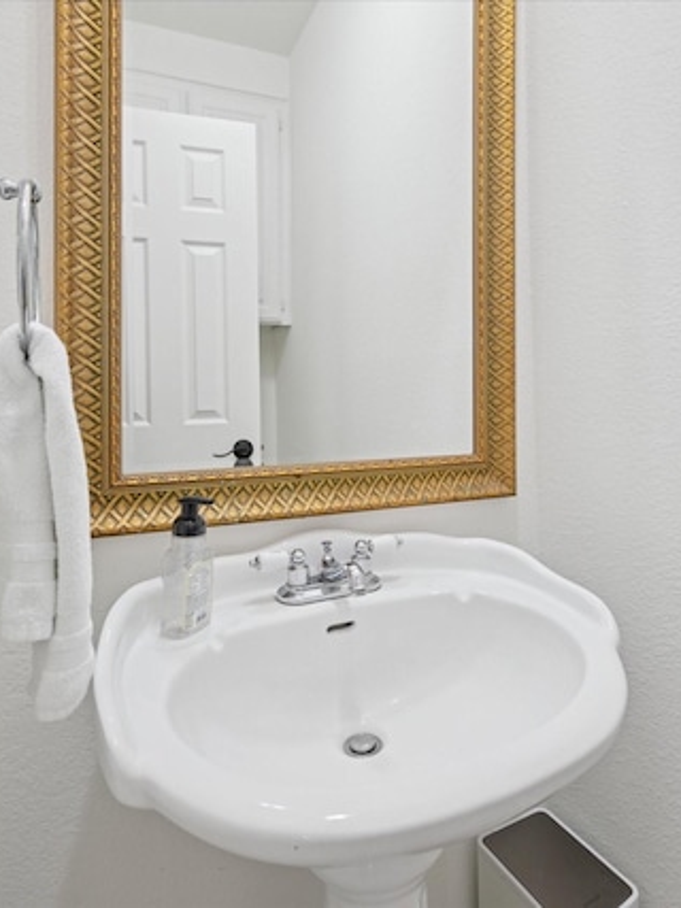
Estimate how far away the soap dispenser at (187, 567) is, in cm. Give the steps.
Endpoints: (186, 495), (186, 638)
Physical size ≈ 18.4 cm
Size in the image = 638 - 495 = 143 px
Focal length ≈ 620 px
Distance = focal length × physical size / size in the image = 620 × 18.4 / 143 = 79.8 cm
